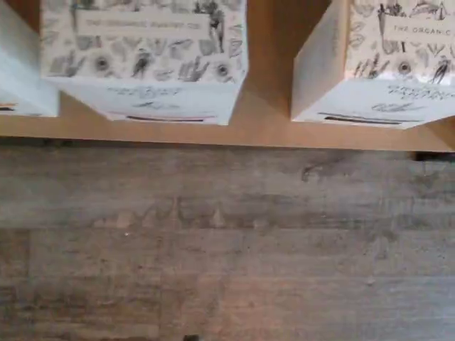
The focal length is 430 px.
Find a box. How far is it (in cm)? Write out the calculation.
Pixel: (143, 60)
Edge pixels: (41, 62), (247, 62)
Size in pixels = 247 - 41 = 206 px
Physical size ≈ 12.1 cm
Distance = focal length × physical size / size in pixels = 430 × 12.1 / 206 = 25.3 cm
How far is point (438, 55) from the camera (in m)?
0.260
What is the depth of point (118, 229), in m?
0.498
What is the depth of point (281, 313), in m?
0.507
